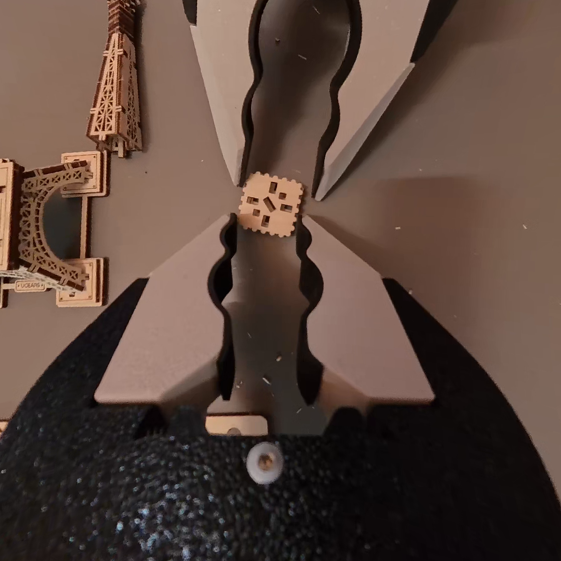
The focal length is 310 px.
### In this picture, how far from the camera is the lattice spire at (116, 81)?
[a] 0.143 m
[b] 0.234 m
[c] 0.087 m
a

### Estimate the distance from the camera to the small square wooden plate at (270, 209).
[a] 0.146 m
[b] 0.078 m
a

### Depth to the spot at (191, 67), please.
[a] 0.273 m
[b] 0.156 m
b

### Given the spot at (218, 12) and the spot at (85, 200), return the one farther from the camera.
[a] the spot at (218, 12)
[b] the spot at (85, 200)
b

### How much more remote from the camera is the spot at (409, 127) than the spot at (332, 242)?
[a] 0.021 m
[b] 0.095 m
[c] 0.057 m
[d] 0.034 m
d

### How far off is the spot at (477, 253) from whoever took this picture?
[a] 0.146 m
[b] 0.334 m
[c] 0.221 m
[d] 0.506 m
a

